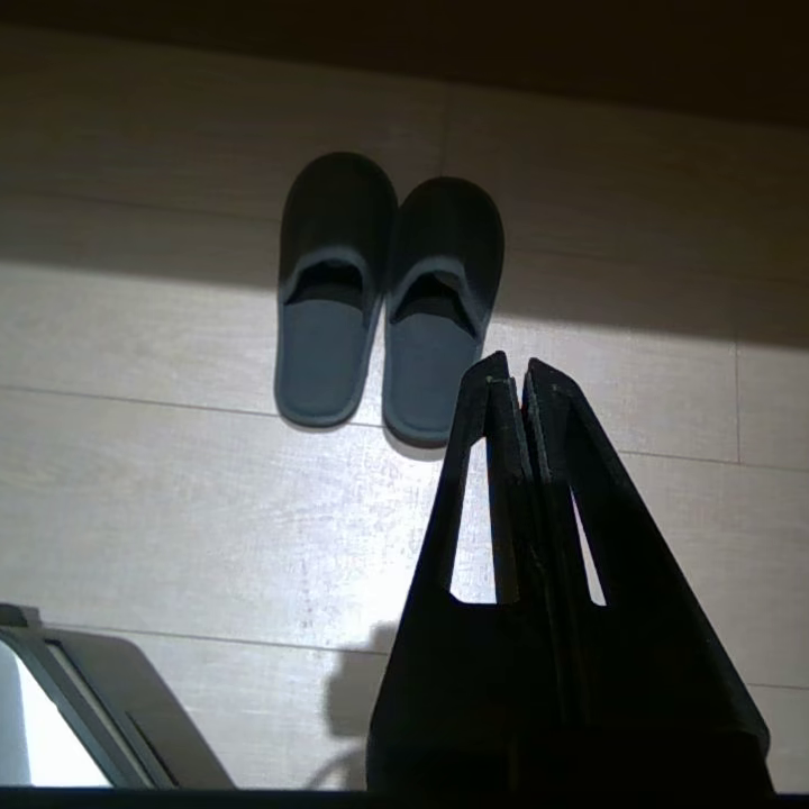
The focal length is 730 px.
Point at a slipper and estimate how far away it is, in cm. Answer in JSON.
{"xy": [341, 194], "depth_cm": 67.0}
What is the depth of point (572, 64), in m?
0.79
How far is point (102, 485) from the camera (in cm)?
62.6
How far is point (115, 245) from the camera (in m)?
0.69
